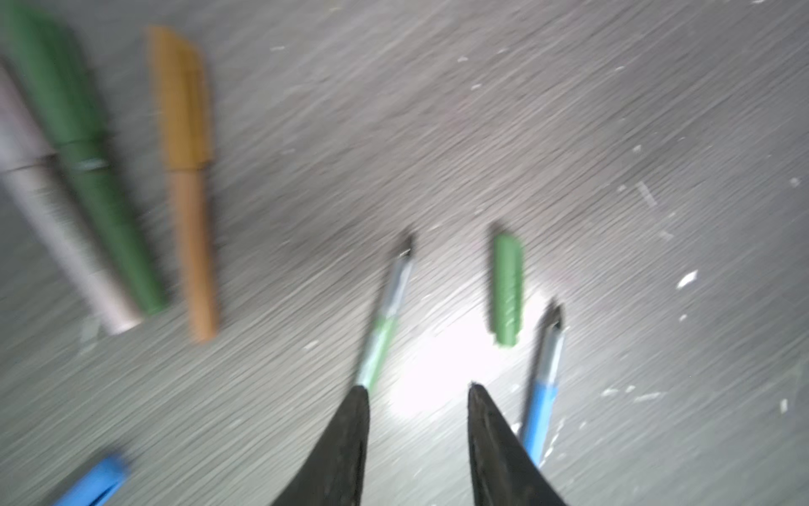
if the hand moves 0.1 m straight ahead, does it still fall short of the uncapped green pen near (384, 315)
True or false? False.
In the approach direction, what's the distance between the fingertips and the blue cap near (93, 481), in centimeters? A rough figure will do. 2
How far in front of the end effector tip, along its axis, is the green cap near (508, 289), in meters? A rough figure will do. 0.06
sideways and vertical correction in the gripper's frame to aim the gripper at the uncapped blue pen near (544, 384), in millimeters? 76 right; 54 down
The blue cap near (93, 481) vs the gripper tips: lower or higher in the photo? Lower.
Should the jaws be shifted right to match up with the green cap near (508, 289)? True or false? True.
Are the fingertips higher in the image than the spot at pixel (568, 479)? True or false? True.
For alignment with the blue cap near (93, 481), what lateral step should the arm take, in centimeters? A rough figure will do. 17 left
